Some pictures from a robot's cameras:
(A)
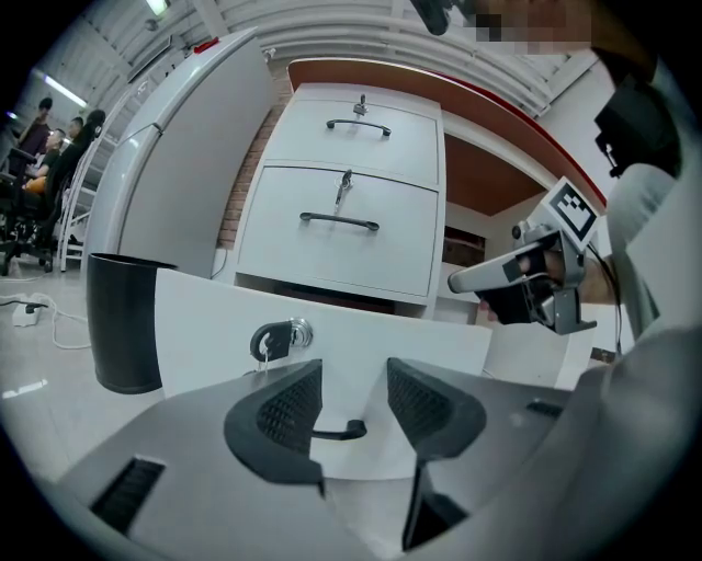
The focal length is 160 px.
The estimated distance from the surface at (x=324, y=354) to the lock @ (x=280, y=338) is 1.2 inches.
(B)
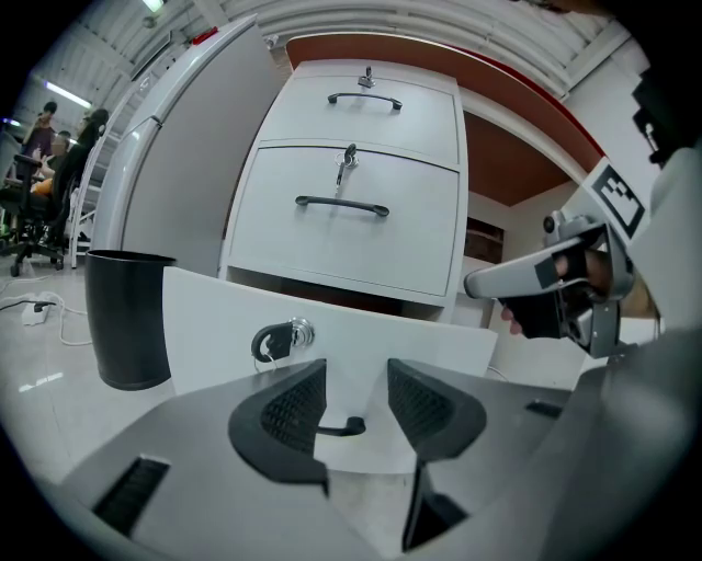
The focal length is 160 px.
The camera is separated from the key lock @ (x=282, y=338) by 3.6 inches.
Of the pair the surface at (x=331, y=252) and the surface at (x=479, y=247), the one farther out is the surface at (x=479, y=247).
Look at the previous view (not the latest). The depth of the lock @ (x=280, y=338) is 3.5 inches.
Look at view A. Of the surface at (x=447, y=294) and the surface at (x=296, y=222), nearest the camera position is the surface at (x=296, y=222).
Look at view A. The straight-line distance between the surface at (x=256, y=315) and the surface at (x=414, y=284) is 8.1 inches.
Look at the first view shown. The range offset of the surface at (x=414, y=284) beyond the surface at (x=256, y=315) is 5.2 inches.
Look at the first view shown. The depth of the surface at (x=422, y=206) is 9.3 inches.
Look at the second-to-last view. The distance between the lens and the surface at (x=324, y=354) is 4.0 inches.
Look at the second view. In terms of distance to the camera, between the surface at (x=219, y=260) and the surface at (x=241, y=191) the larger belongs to the surface at (x=219, y=260).
